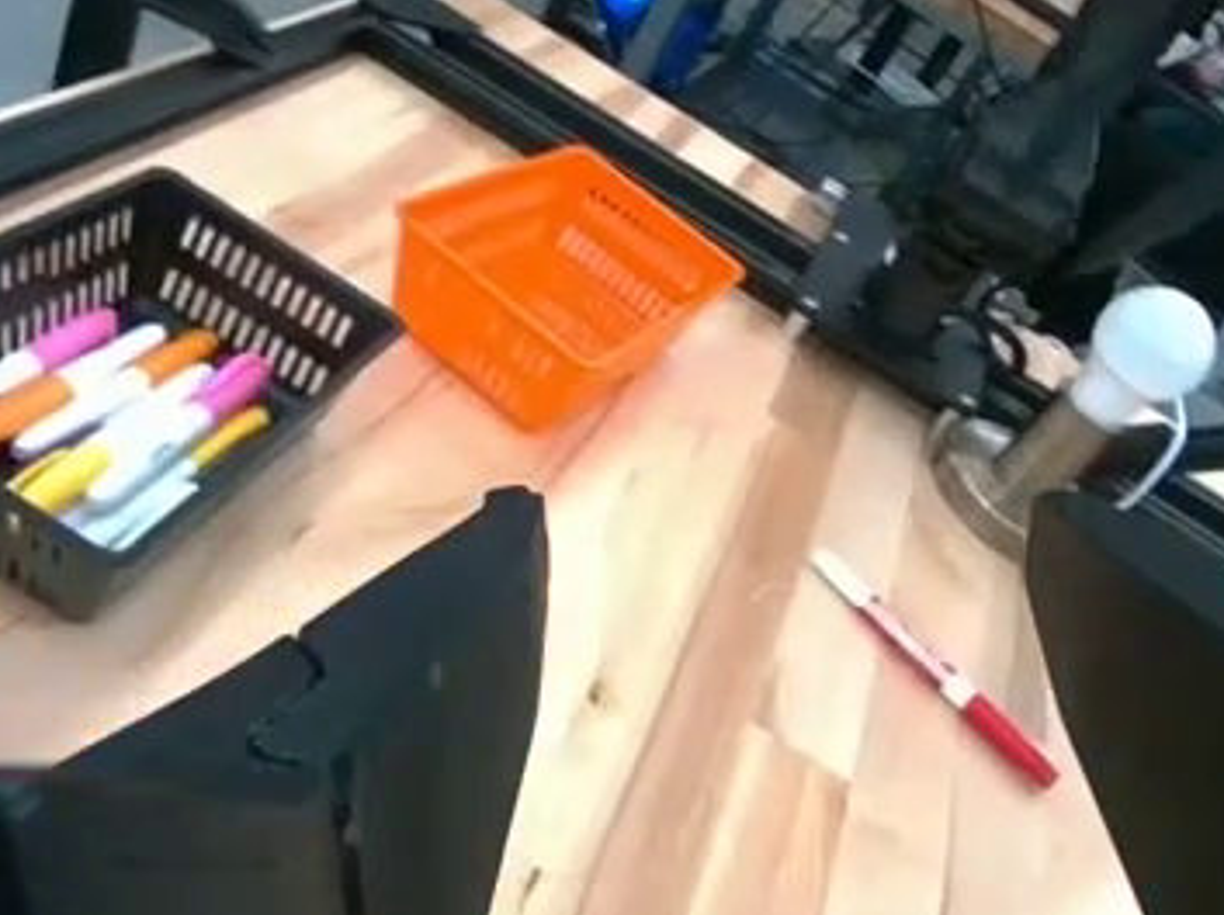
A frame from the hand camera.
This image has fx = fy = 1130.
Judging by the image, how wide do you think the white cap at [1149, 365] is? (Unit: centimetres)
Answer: 5.6 centimetres
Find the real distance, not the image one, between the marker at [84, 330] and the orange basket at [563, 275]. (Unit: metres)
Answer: 0.244 metres
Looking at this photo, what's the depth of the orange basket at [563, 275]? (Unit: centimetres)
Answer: 58.5 centimetres
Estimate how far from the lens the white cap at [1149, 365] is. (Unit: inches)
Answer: 21.7 inches
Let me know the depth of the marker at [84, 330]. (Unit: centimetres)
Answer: 39.2 centimetres
